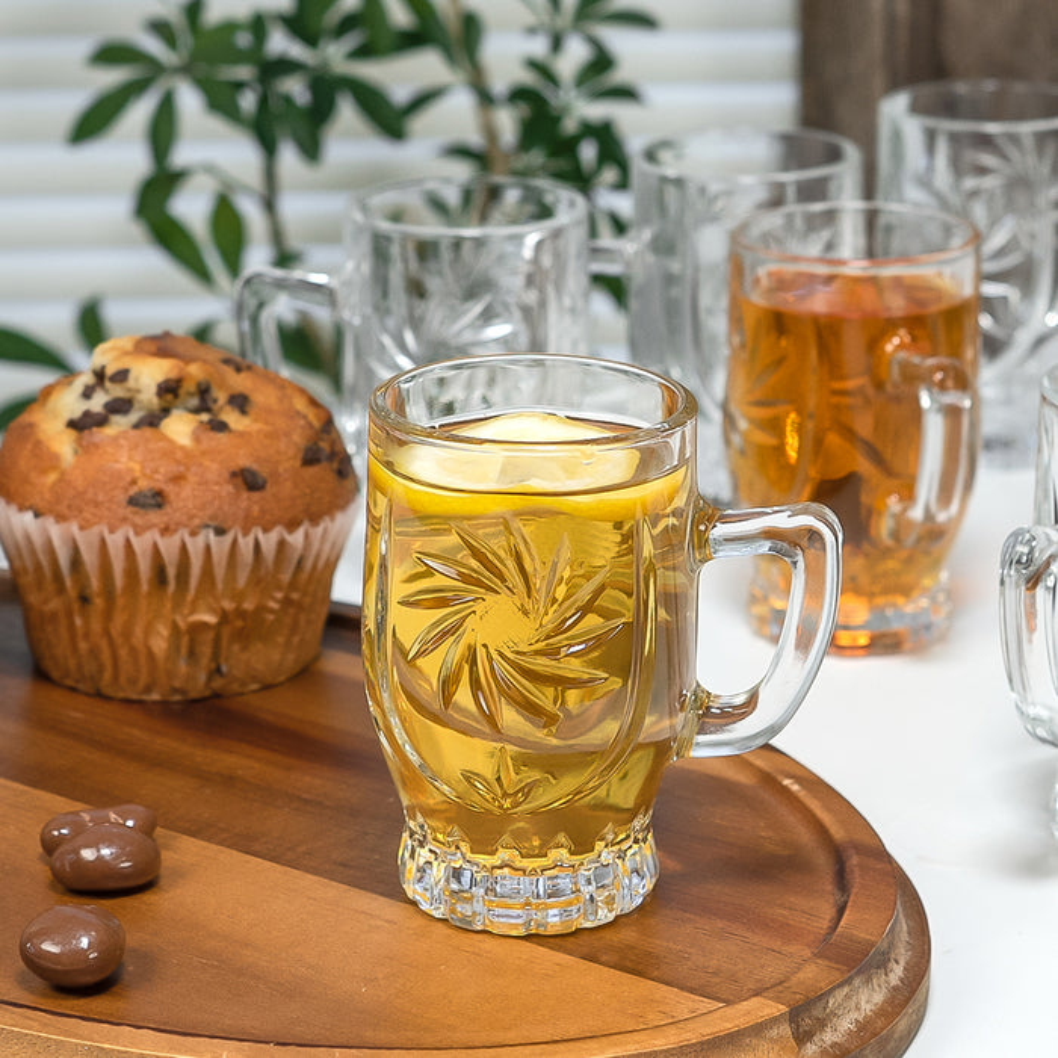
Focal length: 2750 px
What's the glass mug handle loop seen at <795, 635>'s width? 1.1 inches
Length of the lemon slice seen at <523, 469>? 2.1 inches
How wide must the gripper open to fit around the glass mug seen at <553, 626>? 3.4 inches
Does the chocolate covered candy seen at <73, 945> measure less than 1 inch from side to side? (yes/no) yes
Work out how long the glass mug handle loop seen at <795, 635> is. 1.9 inches
